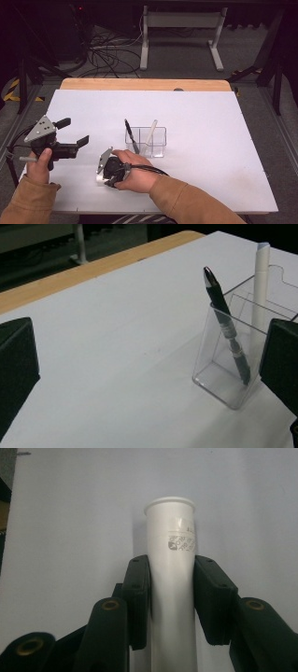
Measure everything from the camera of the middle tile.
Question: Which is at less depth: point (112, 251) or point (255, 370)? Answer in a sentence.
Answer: Point (112, 251) and point (255, 370) differ in depth, and the closer of them is point (255, 370).

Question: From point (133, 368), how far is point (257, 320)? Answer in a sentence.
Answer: The vector from point (133, 368) to point (257, 320) has a length of 5.8 in.

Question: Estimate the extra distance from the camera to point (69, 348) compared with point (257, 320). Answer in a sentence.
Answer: In this image, point (69, 348) is behind point (257, 320) by roughly 3.1 in.

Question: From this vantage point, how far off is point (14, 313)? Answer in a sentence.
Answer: Looking through the camera, point (14, 313) is about 15.0 in away.

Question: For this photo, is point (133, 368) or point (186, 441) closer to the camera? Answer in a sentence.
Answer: In this photo, of point (133, 368) and point (186, 441), the one closer to the camera is point (186, 441).

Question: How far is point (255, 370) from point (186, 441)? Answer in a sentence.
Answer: Point (255, 370) and point (186, 441) sit about 3.6 in from each other.

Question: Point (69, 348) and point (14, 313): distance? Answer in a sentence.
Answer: The distance separating point (69, 348) and point (14, 313) is roughly 5.1 in.

